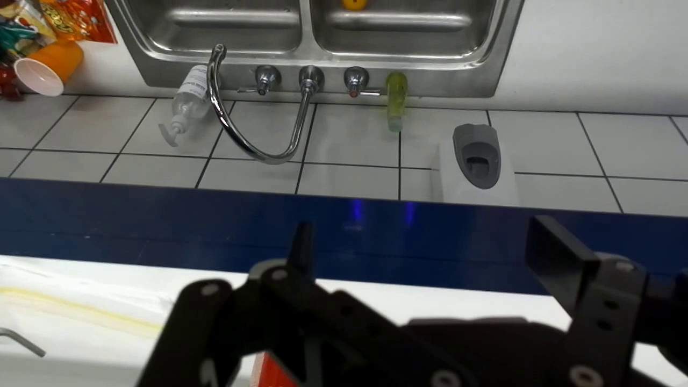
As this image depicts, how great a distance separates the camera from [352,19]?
89.2cm

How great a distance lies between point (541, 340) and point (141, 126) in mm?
995

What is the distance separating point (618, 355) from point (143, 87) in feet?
3.554

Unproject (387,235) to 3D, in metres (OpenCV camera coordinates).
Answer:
(0.029, 0.034, 0.291)

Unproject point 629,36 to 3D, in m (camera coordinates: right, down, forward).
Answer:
(0.556, -0.301, 0.775)

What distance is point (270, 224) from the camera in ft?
0.982

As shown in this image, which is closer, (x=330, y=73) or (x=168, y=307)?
(x=168, y=307)

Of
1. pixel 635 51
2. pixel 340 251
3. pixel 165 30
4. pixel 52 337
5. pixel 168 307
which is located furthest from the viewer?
pixel 165 30

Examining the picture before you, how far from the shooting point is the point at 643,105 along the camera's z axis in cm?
89.0

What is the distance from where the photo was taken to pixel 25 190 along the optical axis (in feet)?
1.069

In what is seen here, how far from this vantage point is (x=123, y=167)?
32.48 inches

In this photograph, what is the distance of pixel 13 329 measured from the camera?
40.0cm

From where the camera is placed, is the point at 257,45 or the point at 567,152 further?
the point at 257,45

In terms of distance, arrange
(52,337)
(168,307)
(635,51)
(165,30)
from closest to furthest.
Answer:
1. (168,307)
2. (52,337)
3. (635,51)
4. (165,30)

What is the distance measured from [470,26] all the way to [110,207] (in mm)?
809

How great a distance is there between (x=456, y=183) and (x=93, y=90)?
912mm

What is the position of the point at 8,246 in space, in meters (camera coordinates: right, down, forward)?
(-0.249, 0.043, 0.288)

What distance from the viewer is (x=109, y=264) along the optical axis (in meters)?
0.278

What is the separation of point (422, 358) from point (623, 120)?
41.16 inches

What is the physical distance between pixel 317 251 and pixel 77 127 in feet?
2.937

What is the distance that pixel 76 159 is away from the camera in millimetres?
843

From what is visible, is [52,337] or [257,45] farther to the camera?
[257,45]

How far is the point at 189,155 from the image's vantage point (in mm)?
844
